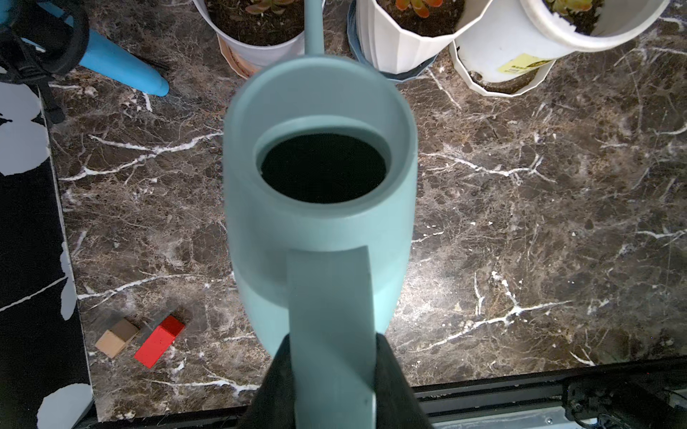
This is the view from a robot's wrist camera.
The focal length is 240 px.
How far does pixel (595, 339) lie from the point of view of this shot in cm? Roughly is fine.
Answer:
Roughly 41 centimetres.
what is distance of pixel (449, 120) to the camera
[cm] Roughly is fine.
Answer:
Roughly 36 centimetres.
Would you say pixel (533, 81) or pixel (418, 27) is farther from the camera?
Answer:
Pixel (533, 81).
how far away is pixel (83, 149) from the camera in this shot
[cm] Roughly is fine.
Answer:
Roughly 33 centimetres.
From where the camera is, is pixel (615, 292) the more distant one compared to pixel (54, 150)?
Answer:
Yes.
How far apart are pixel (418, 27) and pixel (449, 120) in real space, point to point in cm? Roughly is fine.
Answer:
Roughly 14 centimetres.
